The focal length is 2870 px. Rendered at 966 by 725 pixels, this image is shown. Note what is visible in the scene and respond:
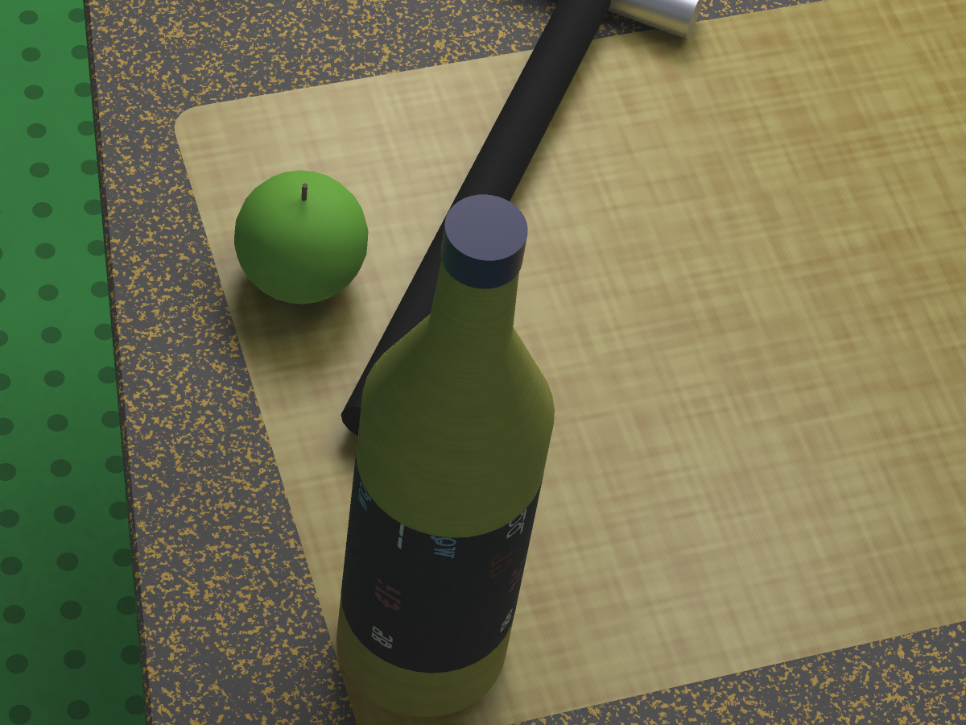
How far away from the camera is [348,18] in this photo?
1.482 meters

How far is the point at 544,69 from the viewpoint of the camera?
144.1cm

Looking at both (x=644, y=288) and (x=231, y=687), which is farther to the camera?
(x=644, y=288)

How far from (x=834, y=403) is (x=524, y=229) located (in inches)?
14.92

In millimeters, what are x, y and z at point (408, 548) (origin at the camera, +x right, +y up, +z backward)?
(-30, -74, -1144)

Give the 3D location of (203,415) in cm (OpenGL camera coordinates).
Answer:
(-13.0, -2.5, -133.3)

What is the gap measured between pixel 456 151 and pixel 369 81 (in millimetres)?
62

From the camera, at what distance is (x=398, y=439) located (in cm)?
110.0

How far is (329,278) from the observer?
1341mm

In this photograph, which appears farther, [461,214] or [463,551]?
[463,551]

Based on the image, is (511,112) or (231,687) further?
(511,112)

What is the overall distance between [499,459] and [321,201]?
27.6 centimetres

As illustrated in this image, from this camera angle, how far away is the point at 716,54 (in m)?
1.492

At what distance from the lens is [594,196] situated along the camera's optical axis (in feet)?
4.690

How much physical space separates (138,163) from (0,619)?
2.053ft

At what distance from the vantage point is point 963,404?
1.378 meters

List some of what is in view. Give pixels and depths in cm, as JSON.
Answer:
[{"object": "bottle", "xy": [446, 482], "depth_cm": 110.0}]

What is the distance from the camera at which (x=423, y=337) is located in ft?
3.550
